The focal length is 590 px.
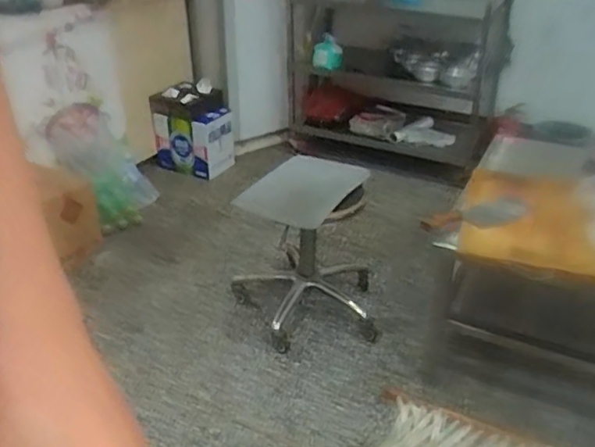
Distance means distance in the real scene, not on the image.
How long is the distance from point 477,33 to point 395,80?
39.8cm

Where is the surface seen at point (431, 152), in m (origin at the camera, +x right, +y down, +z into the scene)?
(0.606, -0.320, 2.655)

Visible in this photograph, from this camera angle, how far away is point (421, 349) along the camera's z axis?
5.583ft

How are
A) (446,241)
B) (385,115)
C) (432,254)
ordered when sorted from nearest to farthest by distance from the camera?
(446,241) < (432,254) < (385,115)

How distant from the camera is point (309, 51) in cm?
286.9

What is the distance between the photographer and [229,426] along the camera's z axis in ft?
4.740

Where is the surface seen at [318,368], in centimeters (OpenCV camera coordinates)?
(5.7, 39.9, 161.6)

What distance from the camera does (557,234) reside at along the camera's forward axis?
129.9 cm

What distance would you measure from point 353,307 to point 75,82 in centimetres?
147.4

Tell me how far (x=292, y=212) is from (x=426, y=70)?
1286 millimetres

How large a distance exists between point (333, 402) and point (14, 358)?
4.404 ft

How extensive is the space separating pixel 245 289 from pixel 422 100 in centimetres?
134.6

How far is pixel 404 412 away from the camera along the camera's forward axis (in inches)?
45.53

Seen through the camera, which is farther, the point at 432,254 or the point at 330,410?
the point at 432,254

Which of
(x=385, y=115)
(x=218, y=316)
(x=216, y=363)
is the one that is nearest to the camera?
(x=216, y=363)

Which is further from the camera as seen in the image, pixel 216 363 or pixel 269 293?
pixel 269 293

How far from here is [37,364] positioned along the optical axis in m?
0.263

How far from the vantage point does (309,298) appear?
1.846m

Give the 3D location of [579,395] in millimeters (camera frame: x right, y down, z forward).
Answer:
(722, 441, 1502)

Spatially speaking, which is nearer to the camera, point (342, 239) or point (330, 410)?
point (330, 410)

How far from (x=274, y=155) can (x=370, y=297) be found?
4.091 feet

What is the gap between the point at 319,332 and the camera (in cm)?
174.6

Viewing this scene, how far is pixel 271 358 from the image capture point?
166.1cm
